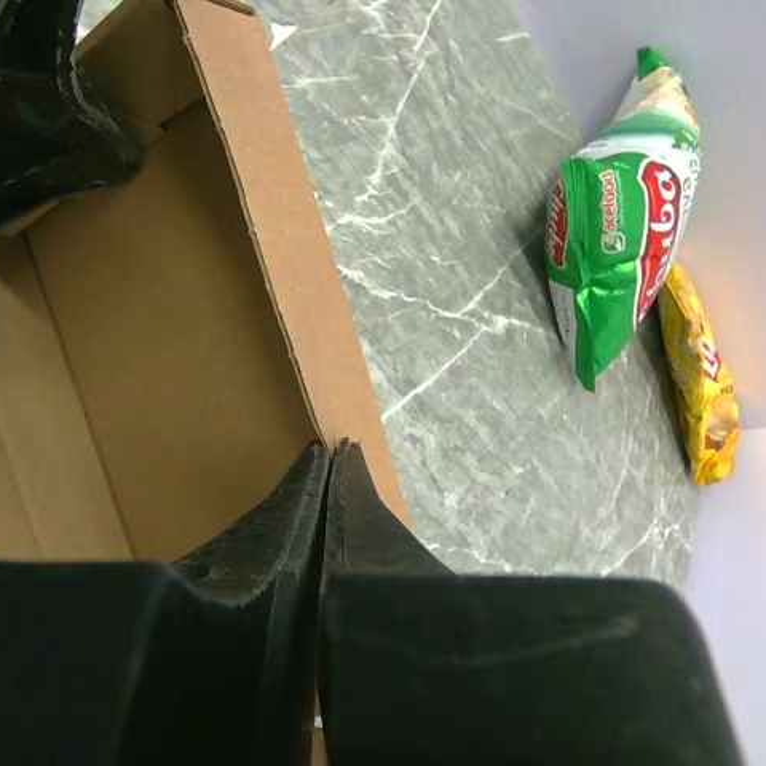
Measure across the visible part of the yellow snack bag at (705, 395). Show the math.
True size ≈ 22.3 cm
Edges: (679, 266), (722, 478)
Size in pixels = sqrt((722 - 679)^2 + (478 - 266)^2) = 216 px
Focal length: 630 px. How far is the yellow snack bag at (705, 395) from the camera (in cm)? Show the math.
Depth = focal length * true size / size in pixels = 630 * 22.3 / 216 = 65.0 cm
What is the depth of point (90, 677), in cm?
3.0
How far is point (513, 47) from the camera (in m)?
0.528
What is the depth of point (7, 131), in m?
0.127
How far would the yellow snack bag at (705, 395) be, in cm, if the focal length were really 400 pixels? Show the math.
Depth = focal length * true size / size in pixels = 400 * 22.3 / 216 = 41.3 cm
